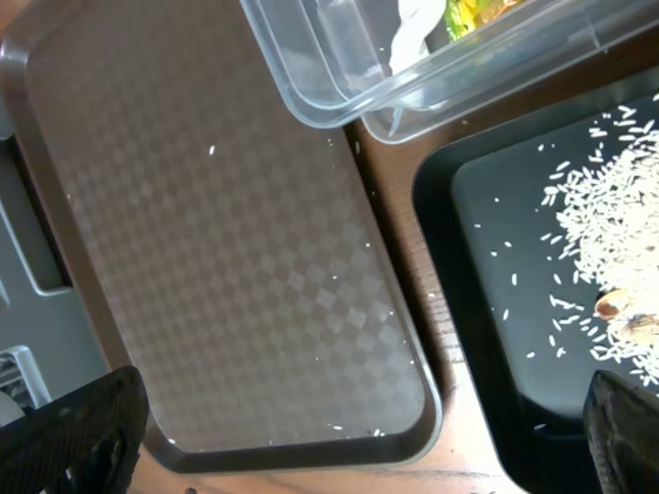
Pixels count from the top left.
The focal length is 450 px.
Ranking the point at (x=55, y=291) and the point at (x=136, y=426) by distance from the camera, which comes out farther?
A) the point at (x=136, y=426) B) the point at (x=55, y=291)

B) the point at (x=55, y=291)

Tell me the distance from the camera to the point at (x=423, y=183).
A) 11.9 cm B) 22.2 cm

B) 22.2 cm

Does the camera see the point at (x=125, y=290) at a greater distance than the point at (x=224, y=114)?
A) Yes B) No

A) Yes

